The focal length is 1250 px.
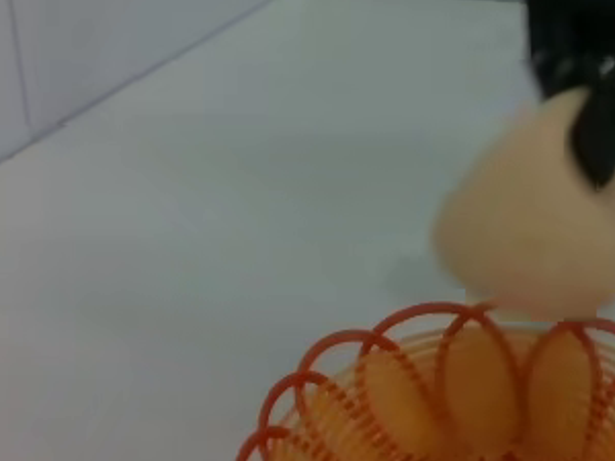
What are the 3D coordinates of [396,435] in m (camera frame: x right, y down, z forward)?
(0.031, 0.071, 0.429)

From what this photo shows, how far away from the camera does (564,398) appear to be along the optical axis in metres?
0.42

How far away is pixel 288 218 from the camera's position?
2.048 ft

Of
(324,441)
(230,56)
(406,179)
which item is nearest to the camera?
(324,441)

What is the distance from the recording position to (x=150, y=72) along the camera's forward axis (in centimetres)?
80.7

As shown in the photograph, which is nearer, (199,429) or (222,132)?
(199,429)

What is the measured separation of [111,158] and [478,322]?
0.32 meters

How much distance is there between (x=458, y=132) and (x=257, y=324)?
23.1 centimetres

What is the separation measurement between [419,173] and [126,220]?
15.6 cm

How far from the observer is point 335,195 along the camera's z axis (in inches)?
25.44

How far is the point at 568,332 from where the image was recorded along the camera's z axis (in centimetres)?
42.3

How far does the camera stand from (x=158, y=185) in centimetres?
66.6

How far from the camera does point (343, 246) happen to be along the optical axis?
1.951 feet

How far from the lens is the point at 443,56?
2.735 ft

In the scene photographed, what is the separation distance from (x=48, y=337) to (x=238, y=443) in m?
0.12

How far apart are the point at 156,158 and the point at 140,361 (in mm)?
205

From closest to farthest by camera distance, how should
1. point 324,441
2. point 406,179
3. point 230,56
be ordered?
point 324,441, point 406,179, point 230,56

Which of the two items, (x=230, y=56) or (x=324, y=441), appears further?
(x=230, y=56)

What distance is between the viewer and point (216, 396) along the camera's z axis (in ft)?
1.61

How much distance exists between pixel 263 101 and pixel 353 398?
37.2cm

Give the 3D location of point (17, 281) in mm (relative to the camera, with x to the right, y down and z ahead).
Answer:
(-131, 23, 578)

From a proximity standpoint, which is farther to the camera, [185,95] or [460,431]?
[185,95]

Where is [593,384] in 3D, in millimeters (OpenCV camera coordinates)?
(97, 52, 419)
